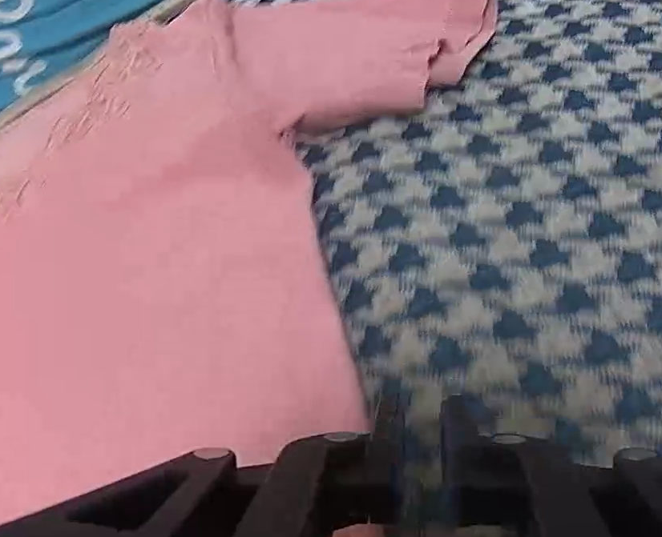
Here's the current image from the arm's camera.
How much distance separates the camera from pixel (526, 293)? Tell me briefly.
19.5 centimetres.

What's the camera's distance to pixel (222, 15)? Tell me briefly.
I'd estimate 36.0 centimetres.

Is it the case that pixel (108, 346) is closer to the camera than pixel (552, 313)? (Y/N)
N

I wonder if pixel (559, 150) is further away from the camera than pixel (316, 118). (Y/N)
N

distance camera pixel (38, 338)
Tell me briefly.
Depth: 28.0 centimetres.

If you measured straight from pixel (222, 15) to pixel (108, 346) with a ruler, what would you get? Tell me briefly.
Estimated: 22.6 centimetres.

